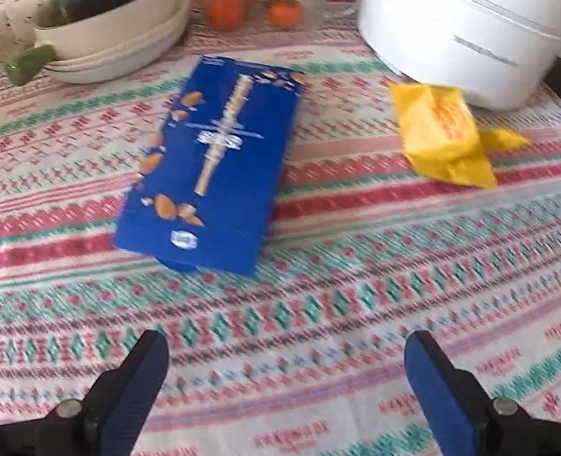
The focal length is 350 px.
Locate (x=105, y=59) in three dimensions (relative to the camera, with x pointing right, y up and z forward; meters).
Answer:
(-0.144, 0.140, 0.241)

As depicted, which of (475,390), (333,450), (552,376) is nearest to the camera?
(475,390)

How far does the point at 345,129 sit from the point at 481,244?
12.9 centimetres

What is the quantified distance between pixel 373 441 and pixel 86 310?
6.71 inches

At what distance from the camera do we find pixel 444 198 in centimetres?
23.1

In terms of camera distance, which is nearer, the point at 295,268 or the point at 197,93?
the point at 295,268

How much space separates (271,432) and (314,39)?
12.98 inches

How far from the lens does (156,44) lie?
0.867ft

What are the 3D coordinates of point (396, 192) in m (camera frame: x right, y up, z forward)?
(0.078, 0.025, 0.230)

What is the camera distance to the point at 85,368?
6.15 inches

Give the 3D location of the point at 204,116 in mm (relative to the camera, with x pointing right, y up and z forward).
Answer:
(-48, 71, 212)

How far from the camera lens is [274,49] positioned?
0.30 metres

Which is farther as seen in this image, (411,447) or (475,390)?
(411,447)

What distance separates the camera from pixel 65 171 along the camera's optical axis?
217 mm

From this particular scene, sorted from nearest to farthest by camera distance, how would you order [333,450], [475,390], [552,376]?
[475,390], [333,450], [552,376]

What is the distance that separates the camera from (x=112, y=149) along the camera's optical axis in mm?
229

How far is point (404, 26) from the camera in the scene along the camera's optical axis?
0.735ft

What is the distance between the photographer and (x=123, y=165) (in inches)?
8.75

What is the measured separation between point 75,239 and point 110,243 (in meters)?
0.03

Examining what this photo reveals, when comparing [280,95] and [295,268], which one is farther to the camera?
[280,95]

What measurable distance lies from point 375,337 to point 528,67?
245 millimetres

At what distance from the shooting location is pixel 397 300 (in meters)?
0.19

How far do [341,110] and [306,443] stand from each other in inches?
9.07
